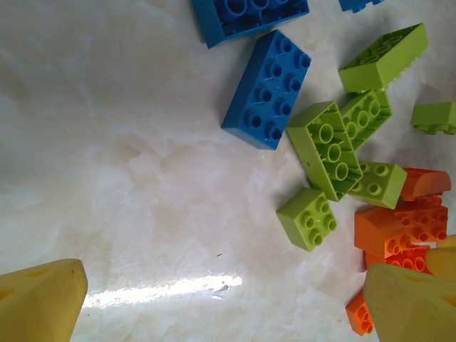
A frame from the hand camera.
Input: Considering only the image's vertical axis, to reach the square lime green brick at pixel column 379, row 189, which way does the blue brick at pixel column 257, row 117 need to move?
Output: down
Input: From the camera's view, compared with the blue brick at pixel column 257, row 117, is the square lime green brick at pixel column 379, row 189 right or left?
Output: right
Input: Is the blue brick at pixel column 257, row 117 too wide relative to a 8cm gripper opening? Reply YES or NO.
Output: NO
